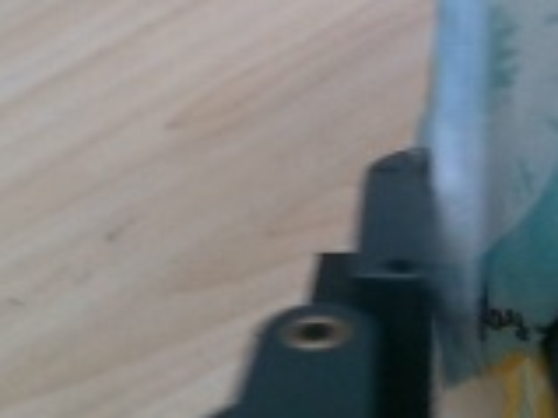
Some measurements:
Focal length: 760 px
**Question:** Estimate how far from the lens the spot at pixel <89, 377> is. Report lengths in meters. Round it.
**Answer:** 0.23 metres

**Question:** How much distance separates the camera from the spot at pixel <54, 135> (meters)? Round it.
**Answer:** 0.27 metres

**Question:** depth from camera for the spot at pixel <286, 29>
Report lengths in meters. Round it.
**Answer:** 0.28 metres

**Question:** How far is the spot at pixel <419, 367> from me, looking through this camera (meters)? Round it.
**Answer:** 0.08 metres

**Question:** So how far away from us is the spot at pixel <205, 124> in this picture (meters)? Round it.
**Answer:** 0.26 metres

